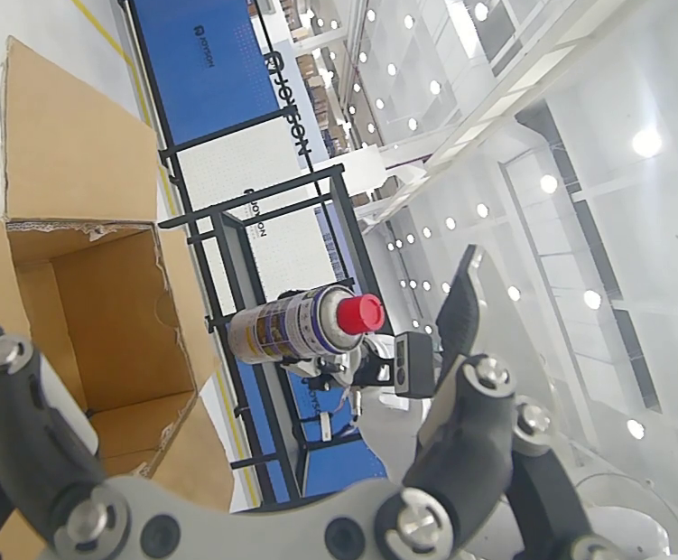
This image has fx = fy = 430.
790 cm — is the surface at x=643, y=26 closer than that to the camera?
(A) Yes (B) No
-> A
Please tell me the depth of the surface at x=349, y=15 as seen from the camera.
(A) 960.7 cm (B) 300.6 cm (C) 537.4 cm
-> C
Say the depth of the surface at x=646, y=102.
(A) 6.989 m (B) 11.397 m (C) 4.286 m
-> C
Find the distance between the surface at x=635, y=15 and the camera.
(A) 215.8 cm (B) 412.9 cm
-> B
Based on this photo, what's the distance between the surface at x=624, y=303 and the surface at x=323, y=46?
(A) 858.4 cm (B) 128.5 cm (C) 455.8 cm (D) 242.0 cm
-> C
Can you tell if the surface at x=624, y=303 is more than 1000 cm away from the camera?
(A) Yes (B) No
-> B
